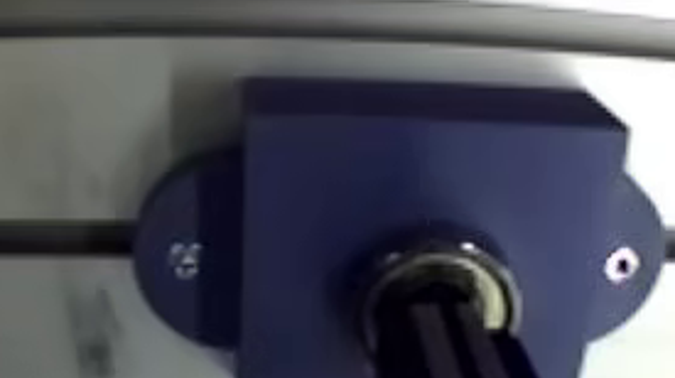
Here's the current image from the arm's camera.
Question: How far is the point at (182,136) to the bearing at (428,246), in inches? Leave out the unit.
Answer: 2.2

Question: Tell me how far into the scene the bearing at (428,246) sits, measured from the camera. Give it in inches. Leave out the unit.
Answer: 7.0

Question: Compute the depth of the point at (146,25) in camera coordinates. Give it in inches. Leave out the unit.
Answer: 7.5

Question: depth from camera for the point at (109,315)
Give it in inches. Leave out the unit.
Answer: 8.2

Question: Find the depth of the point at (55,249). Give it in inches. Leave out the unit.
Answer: 8.1

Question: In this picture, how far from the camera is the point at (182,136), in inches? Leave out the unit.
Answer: 7.7

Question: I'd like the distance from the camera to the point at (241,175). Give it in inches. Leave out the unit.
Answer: 7.5

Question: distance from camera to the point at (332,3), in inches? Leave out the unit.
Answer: 7.6

